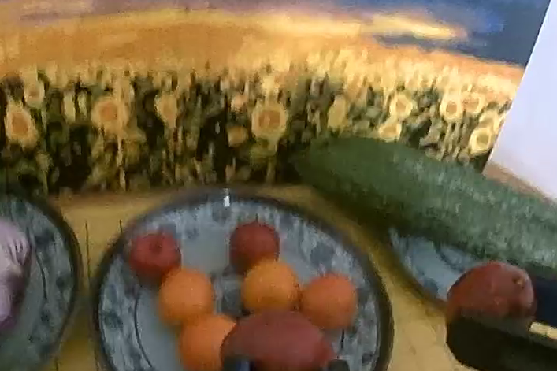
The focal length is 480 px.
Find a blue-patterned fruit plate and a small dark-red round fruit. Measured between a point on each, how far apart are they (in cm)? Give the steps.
Blue-patterned fruit plate: at (139, 350), depth: about 25.5 cm
Small dark-red round fruit: at (152, 254), depth: about 26.6 cm
Difference across the image: about 5.3 cm
Depth difference = 26.6 - 25.5 = 1.1 cm
Straight-line distance = sqrt(difference across the image^2 + depth difference^2) = sqrt(5.3^2 + 1.1^2) = 5.4 cm
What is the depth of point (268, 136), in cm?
34.4
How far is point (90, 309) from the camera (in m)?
0.250
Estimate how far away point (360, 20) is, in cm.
29.4
